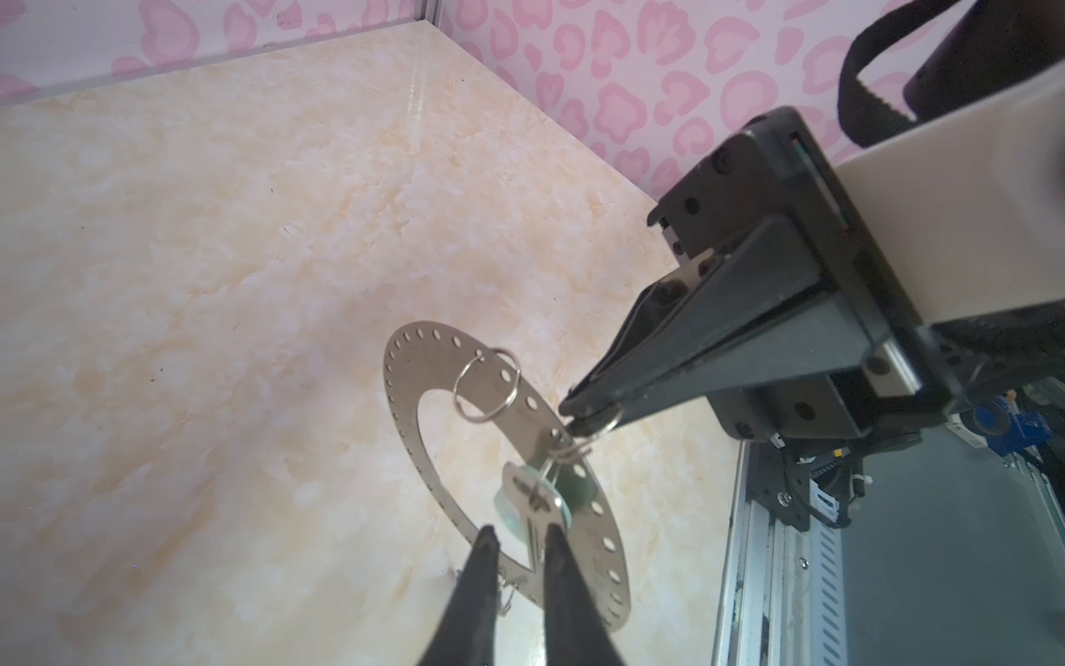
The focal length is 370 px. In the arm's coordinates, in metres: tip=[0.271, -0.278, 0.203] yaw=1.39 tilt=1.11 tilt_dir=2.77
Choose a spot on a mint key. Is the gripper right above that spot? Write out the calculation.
Mint key: pixel (507, 518)
Where the gripper would land: (414, 584)
Error right in the picture ≈ 0.009 m
Error up in the picture ≈ 0.012 m
Picture right, in the arm's axes = (cos(yaw), sin(yaw)) = (cos(1.39), sin(1.39)) = (0.180, 0.984)
Picture up, in the arm's axes = (-sin(yaw), cos(yaw)) = (-0.984, 0.180)
Move = error right × picture right + error up × picture up = 0.009 × (0.180, 0.984) + 0.012 × (-0.984, 0.180) = (-0.010, 0.011) m
New position = tip + move = (0.271, -0.278) + (-0.010, 0.011) = (0.261, -0.267) m
Length of the move = √((-0.010)² + 0.011²) = 0.015 m
Lined up (within 0.02 m)? 0.015 < 0.02, so yes
